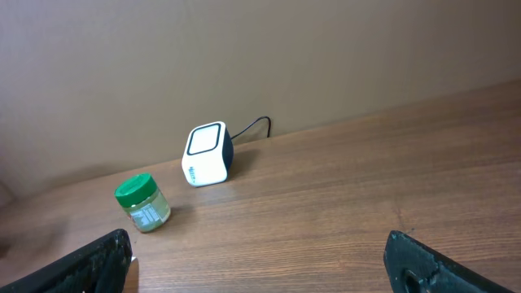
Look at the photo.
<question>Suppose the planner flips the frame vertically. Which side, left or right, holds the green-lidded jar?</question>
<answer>left</answer>
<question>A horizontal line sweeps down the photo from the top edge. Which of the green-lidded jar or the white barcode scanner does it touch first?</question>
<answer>the white barcode scanner</answer>
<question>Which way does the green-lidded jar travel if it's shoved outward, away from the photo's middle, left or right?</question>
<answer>left</answer>
